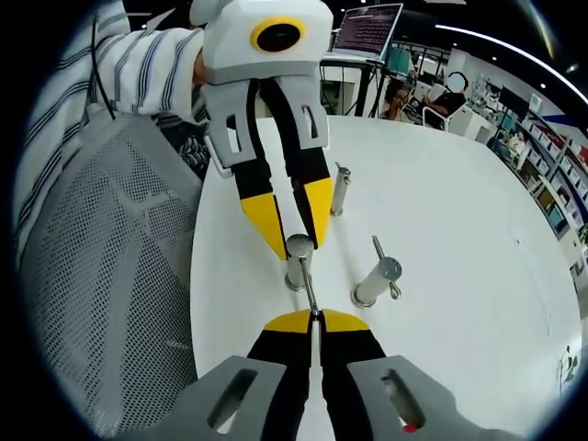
Given 20 centimeters, is the point at [314, 202] nearer the camera than that? Reply YES or NO.
Answer:
YES.
Given 8.5 centimeters, is the point at [245, 310] nearer the camera than that? Reply YES or NO.
Answer:
NO.
Given 70 centimeters, is the point at [426, 164] nearer the camera than that? Reply YES or NO.
Answer:
YES.
Given 72 centimeters, is the point at [443, 181] nearer the camera than that? Reply YES or NO.
Answer:
YES.
